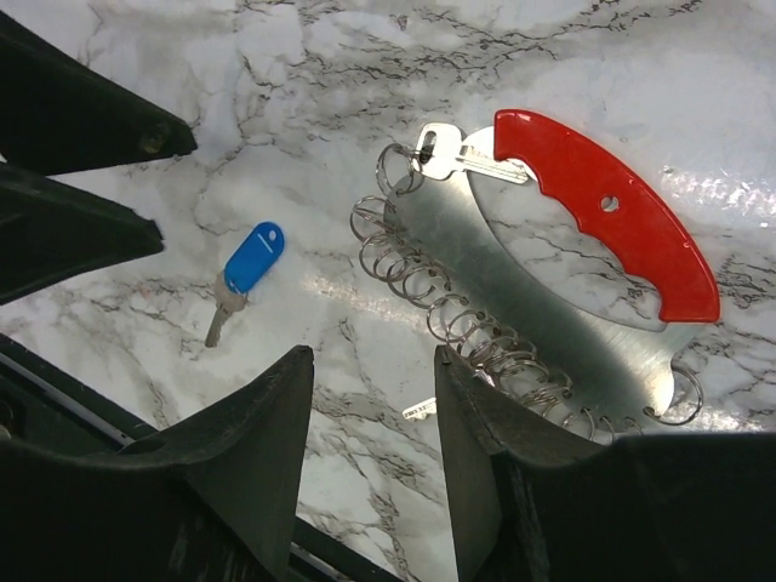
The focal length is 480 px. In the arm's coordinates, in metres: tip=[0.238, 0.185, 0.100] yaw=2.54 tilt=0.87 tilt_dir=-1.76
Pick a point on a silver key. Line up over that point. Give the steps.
Silver key: pixel (230, 302)
Going straight down, the gripper lands at: (455, 318)
Error right in the image ≈ -0.138 m
Error up in the image ≈ 0.003 m
Image right, in the arm's axes = (cos(yaw), sin(yaw)) = (cos(2.54), sin(2.54)) = (-0.824, 0.566)
Image up, in the arm's axes = (-sin(yaw), cos(yaw)) = (-0.566, -0.824)
Move = error right × image right + error up × image up = -0.138 × (-0.824, 0.566) + 0.003 × (-0.566, -0.824) = (0.112, -0.081) m
Target = tip + move = (0.238, 0.185) + (0.112, -0.081) = (0.350, 0.104) m
Length of the move = √(0.112² + (-0.081)²) = 0.138 m
Lined up before the move (within 0.02 m)? 0.138 ≥ 0.02, so no
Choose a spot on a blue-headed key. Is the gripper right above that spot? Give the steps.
Blue-headed key: pixel (262, 247)
Going straight down, the gripper lands at: (455, 318)
Error right in the image ≈ -0.109 m
Error up in the image ≈ 0.034 m
Image right, in the arm's axes = (cos(yaw), sin(yaw)) = (cos(2.54), sin(2.54)) = (-0.824, 0.566)
Image up, in the arm's axes = (-sin(yaw), cos(yaw)) = (-0.566, -0.824)
Move = error right × image right + error up × image up = -0.109 × (-0.824, 0.566) + 0.034 × (-0.566, -0.824) = (0.071, -0.090) m
Target = tip + move = (0.238, 0.185) + (0.071, -0.090) = (0.309, 0.095) m
Length of the move = √(0.071² + (-0.090)²) = 0.115 m
Lined up (within 0.02 m)? 0.115 ≥ 0.02, so no
